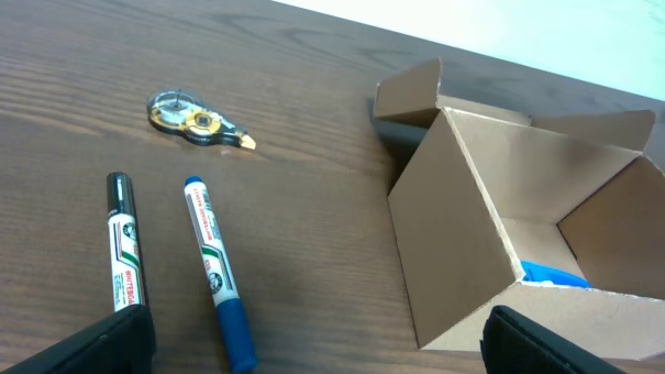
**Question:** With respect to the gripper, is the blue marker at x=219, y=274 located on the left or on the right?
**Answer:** left

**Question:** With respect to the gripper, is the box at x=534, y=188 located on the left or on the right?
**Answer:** right

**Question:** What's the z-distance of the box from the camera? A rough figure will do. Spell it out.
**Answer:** three hundred twenty-one millimetres

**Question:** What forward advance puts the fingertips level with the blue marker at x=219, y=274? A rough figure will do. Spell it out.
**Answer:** one hundred three millimetres

